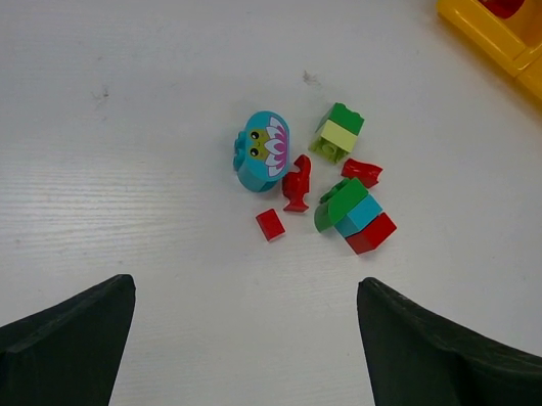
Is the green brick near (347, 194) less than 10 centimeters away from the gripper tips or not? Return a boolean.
False

